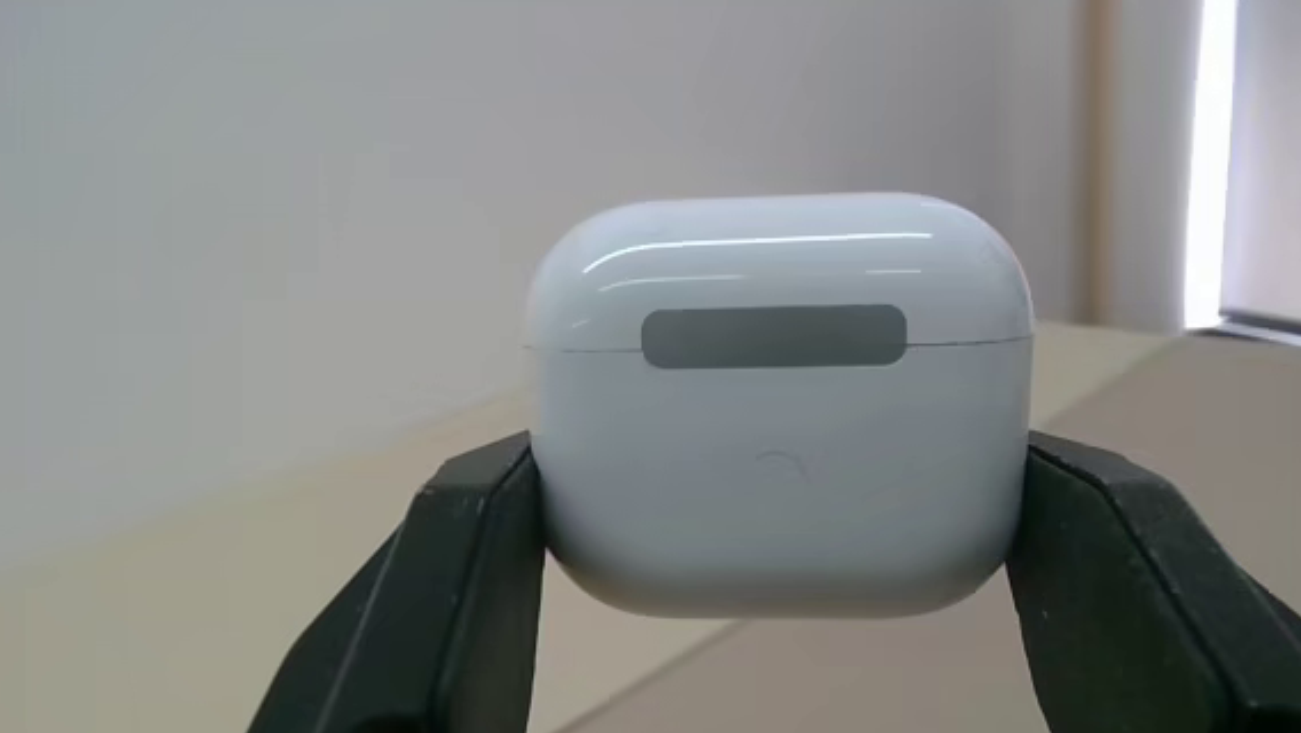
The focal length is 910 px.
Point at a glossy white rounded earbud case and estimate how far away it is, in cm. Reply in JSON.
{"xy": [782, 381], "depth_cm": 8.4}
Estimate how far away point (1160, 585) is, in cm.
6.7
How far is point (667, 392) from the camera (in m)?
0.085
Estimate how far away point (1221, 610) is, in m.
0.065
